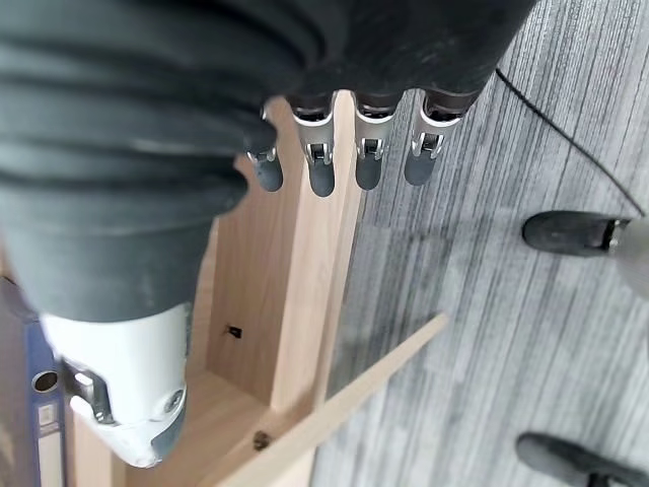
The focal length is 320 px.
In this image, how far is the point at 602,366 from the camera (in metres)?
0.484

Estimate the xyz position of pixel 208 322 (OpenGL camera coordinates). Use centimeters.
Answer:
(-26.2, -16.2, -82.7)

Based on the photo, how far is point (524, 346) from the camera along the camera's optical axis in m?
0.537

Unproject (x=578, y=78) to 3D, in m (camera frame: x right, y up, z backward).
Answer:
(0.399, 0.269, -0.473)

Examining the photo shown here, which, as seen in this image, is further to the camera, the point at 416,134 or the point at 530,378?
the point at 530,378

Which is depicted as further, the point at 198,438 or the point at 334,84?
the point at 198,438

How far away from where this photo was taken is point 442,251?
59.2 cm

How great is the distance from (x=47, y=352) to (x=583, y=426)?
76.8 centimetres

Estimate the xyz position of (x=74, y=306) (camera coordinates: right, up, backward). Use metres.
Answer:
(-0.038, -0.008, -0.052)

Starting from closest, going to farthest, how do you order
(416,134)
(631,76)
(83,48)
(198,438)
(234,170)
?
(83,48), (234,170), (416,134), (631,76), (198,438)

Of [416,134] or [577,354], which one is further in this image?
[577,354]

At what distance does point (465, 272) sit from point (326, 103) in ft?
1.787

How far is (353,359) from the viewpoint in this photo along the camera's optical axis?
0.700 meters

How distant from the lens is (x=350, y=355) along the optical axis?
702mm

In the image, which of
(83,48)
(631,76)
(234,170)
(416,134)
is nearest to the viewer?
(83,48)

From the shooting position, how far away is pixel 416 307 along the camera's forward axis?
0.625 meters

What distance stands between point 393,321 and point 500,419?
0.241 metres

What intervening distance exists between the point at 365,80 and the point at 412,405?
0.690 m

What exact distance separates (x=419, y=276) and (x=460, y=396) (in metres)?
0.231

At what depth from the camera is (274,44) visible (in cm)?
5.0

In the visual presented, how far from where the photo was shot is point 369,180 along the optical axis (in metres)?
0.183

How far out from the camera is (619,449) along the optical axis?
0.477 meters
